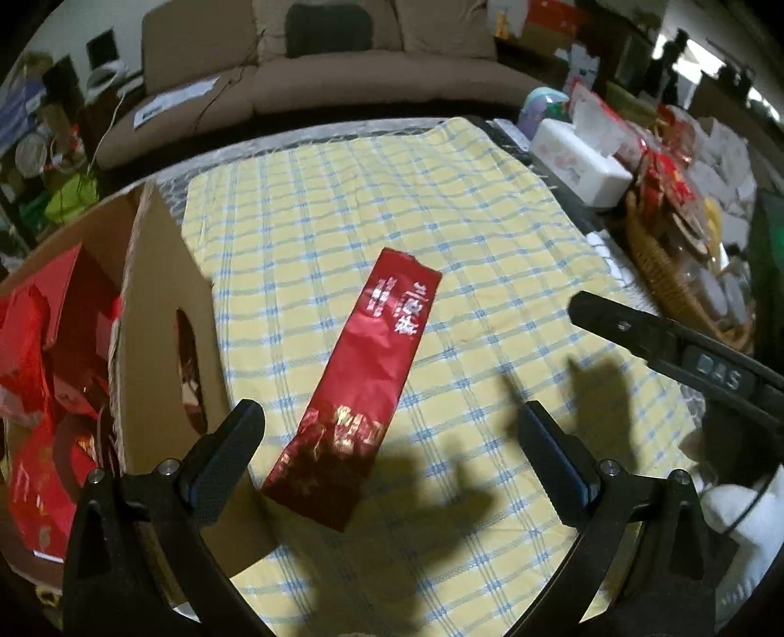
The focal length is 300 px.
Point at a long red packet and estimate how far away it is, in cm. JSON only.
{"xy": [319, 472], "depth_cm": 19.4}
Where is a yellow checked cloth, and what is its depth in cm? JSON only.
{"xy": [453, 540], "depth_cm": 17.6}
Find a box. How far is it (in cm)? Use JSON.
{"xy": [159, 277], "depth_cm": 14.4}
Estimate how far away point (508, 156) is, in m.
0.428
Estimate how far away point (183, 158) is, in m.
0.726
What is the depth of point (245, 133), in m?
0.768
